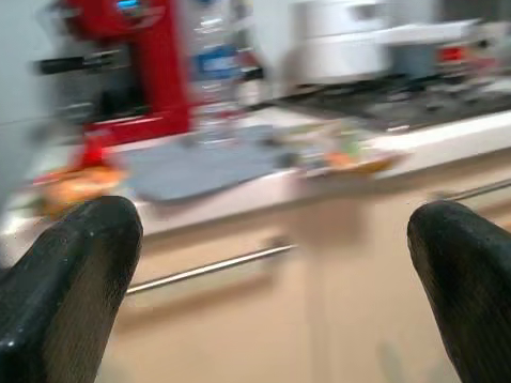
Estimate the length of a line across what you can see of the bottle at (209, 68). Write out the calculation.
Actual span ~ 5.6 cm
Endpoints: (195, 68), (237, 68)
Apparent span = 237 - 195 = 42 px
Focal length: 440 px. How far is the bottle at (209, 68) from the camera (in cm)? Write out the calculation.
Depth = focal length * actual span / apparent span = 440 * 5.6 / 42 = 58.7 cm
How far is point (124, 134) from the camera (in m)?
0.776
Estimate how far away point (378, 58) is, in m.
0.859
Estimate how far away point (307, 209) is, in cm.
52.9
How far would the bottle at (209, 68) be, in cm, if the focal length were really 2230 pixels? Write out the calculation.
Depth = focal length * actual span / apparent span = 2230 * 5.6 / 42 = 297.3 cm
